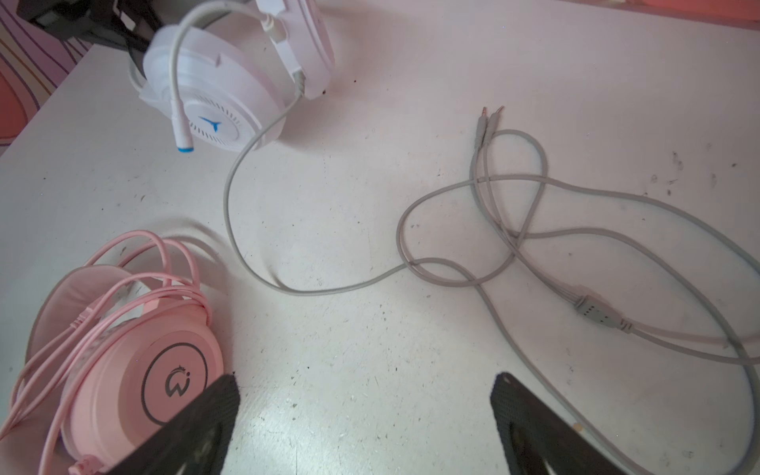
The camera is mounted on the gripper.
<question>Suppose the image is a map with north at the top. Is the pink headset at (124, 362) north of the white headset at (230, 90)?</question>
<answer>No</answer>
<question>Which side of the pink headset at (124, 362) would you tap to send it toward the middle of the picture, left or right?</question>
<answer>Left</answer>
